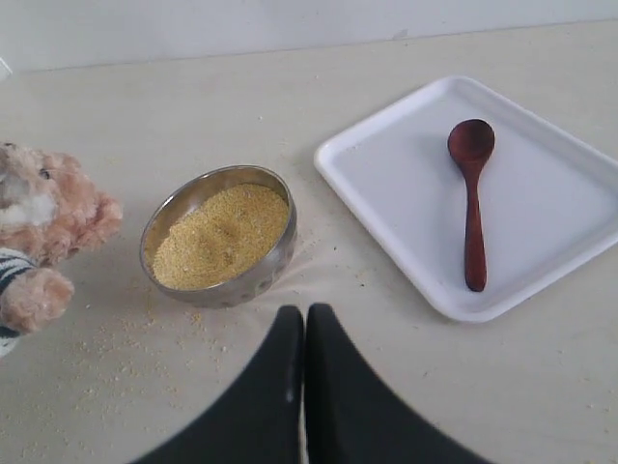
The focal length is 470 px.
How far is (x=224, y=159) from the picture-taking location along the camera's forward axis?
1.881 feet

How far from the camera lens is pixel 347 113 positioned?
0.56 m

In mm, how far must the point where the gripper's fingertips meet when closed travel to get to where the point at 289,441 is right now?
56

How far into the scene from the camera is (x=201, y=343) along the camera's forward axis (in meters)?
0.41

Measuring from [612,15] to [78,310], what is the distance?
2.130ft

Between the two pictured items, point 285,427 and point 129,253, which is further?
point 129,253

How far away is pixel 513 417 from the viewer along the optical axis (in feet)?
0.98

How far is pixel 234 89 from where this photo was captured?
0.68 meters

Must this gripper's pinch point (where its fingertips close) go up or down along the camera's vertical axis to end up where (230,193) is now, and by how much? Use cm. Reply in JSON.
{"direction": "up", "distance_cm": 5.0}

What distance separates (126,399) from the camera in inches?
15.38

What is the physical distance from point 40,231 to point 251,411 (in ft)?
1.30

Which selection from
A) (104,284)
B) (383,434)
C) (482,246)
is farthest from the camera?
(104,284)

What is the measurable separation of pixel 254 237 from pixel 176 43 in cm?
49.7

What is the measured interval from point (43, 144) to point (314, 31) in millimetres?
445

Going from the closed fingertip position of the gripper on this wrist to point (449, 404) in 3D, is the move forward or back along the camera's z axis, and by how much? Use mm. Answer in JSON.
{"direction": "forward", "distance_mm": 196}

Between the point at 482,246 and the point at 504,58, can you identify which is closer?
the point at 482,246

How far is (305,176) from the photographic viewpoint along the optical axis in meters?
0.51

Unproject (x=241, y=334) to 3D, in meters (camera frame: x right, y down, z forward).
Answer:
(-0.054, 0.103, 0.399)

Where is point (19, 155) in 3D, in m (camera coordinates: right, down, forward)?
(-0.235, -0.047, 0.393)

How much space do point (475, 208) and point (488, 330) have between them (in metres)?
0.11

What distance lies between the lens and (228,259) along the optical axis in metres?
0.41

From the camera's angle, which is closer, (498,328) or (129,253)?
(498,328)

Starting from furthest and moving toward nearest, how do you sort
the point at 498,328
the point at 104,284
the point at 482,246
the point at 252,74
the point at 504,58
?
the point at 252,74, the point at 504,58, the point at 104,284, the point at 482,246, the point at 498,328

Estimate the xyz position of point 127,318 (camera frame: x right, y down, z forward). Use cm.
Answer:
(-16.7, 9.9, 44.8)

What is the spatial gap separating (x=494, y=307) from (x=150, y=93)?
0.61 metres

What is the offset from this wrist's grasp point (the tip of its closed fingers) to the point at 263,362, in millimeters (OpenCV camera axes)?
(-7, -4, -33)

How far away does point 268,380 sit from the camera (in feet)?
0.27
